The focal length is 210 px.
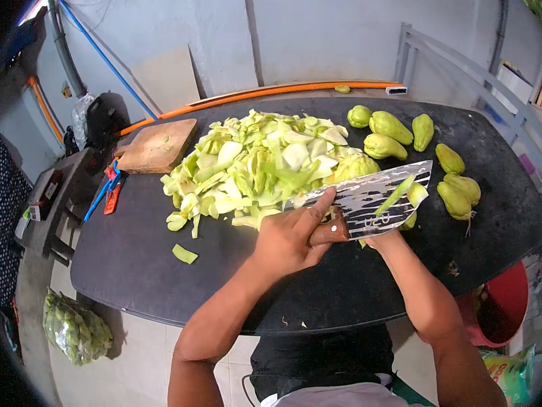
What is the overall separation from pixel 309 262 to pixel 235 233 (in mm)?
212

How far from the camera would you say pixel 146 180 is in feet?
1.910

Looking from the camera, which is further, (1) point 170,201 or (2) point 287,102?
(2) point 287,102

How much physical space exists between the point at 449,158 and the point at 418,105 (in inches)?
15.65

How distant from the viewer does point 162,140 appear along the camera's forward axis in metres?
0.639

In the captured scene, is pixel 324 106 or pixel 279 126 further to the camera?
pixel 324 106

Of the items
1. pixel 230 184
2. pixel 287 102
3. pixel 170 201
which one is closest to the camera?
pixel 230 184

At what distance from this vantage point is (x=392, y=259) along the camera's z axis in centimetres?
28.8

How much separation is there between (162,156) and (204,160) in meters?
0.189

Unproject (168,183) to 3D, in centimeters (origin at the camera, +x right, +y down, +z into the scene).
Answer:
(-27.3, -4.9, 50.3)

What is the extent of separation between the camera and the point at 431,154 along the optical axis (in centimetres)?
48.9

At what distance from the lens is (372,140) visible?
454mm

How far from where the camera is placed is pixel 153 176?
58.8cm

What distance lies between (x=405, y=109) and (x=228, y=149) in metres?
0.674

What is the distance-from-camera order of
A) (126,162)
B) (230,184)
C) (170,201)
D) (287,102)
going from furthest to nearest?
1. (287,102)
2. (126,162)
3. (170,201)
4. (230,184)

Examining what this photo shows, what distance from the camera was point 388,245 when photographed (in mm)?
289

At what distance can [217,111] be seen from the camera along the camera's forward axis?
0.778m

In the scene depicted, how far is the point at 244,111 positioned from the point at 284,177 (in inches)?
16.14

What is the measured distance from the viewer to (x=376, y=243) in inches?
12.09

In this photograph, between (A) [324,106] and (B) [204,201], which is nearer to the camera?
(B) [204,201]

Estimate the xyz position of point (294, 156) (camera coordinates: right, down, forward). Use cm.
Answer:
(5.1, -10.4, 45.2)

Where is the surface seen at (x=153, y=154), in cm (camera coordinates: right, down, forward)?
(-39.7, -15.6, 60.3)

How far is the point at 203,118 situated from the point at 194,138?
134mm
